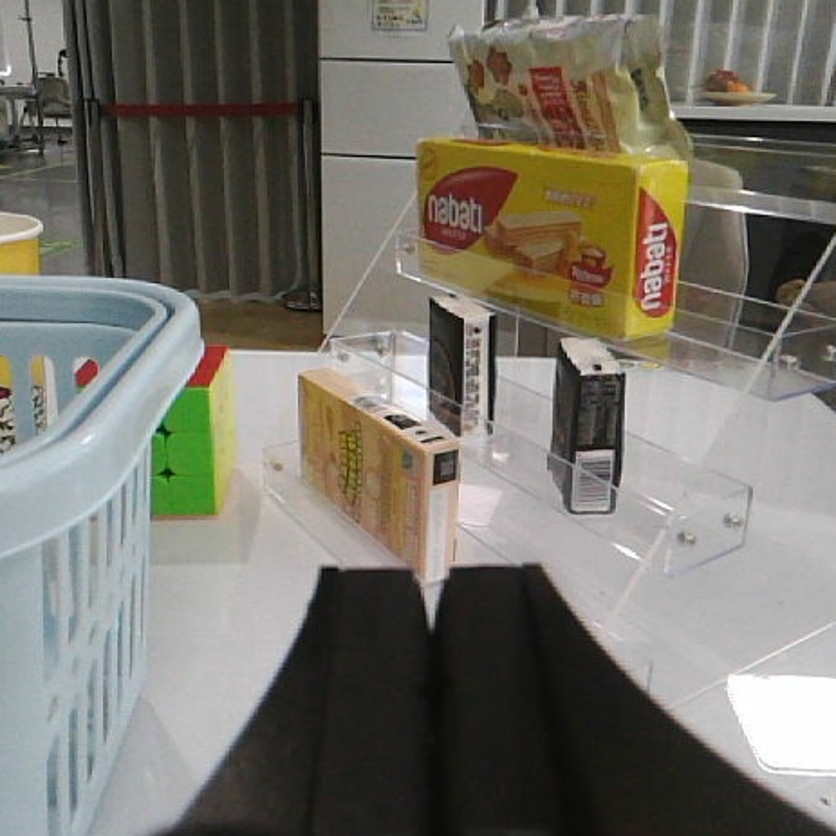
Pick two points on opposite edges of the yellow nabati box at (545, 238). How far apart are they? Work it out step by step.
Real size ≈ 9.2 cm
Edges: (539, 314), (554, 148)
Size in the image = √((554 − 539)² + (314 − 148)²) = 167 px
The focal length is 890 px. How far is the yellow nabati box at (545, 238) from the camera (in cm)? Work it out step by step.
Depth = focal length × real size ÷ size in the image = 890 × 9.2 ÷ 167 = 49.0 cm
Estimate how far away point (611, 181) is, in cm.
45.0
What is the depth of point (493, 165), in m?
0.522
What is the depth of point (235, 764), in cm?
7.8
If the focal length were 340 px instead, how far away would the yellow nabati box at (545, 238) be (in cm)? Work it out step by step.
Depth = focal length × real size ÷ size in the image = 340 × 9.2 ÷ 167 = 18.7 cm
